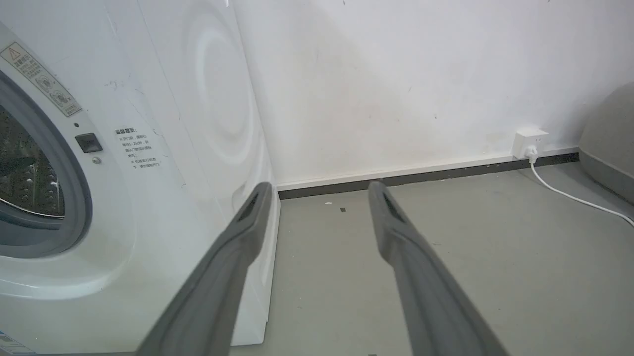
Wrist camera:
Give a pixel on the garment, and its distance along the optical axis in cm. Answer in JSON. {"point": null, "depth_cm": null}
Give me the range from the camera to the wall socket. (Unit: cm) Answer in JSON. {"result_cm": 81.0}
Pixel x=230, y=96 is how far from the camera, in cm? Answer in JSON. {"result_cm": 48.5}
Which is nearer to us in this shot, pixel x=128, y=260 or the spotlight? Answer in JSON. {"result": null}
